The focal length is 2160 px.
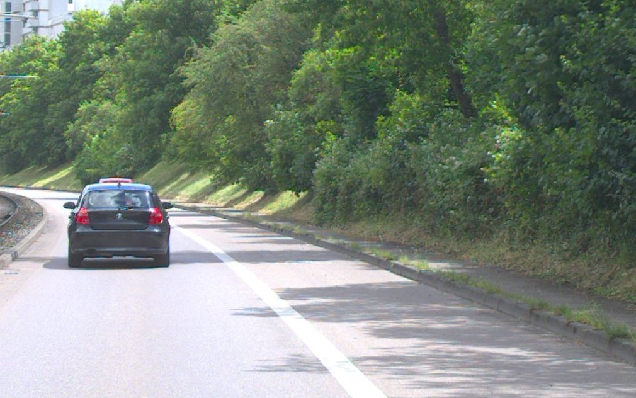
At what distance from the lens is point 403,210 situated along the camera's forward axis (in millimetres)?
51706

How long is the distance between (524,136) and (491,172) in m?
3.89

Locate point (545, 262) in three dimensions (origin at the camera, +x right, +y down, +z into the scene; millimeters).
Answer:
(3371, 942, 32165)

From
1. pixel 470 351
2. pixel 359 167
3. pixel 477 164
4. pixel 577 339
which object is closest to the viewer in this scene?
pixel 470 351

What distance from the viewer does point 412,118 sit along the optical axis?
4856 cm

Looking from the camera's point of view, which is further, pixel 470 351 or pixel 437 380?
pixel 470 351

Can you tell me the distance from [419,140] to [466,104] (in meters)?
1.29

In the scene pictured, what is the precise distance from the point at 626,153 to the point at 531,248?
8.44 meters

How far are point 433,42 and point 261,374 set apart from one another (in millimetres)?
28837

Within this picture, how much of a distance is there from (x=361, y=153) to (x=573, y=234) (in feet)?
81.5

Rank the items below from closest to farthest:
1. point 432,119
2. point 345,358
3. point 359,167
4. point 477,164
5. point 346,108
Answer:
1. point 345,358
2. point 477,164
3. point 432,119
4. point 359,167
5. point 346,108

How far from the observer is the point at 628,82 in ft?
86.6

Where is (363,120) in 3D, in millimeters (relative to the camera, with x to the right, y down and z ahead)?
(1417, -2433, 67759)

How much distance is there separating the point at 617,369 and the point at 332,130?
4883 cm

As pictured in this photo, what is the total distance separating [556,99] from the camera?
30248mm

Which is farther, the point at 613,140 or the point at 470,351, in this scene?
the point at 613,140

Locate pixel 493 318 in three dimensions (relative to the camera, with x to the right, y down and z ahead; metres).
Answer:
(1.93, 1.31, 23.92)

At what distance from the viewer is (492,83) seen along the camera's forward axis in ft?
133

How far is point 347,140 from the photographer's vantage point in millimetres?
64484

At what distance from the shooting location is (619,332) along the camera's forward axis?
1958cm

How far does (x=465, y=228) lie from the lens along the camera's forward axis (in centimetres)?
4096

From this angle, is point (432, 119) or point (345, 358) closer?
point (345, 358)

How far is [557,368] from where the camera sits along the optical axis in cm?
1789
